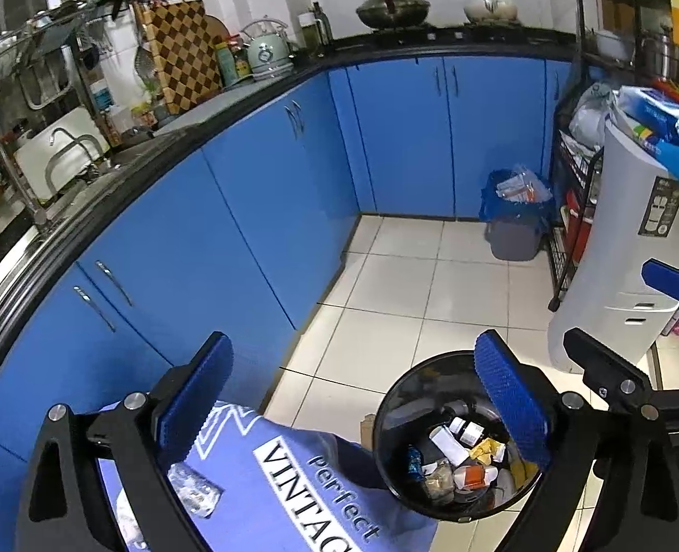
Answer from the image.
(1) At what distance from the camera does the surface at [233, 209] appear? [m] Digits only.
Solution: 0.730
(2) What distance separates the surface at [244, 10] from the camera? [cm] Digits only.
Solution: 107.9
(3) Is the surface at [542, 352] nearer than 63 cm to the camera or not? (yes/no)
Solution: No.
